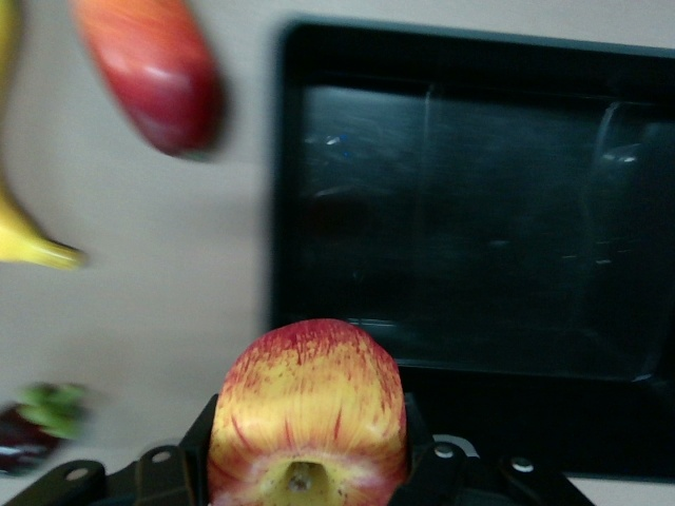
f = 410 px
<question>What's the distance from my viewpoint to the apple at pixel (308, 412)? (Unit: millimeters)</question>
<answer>The camera is 123 mm from the apple at pixel (308, 412).</answer>
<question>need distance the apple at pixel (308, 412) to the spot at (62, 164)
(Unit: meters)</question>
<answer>Best guess: 0.279 m.</answer>
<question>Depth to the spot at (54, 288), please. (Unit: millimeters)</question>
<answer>That's 323 mm.</answer>
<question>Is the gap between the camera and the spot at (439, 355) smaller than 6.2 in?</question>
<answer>no</answer>
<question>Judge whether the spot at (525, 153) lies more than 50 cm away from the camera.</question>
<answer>no</answer>
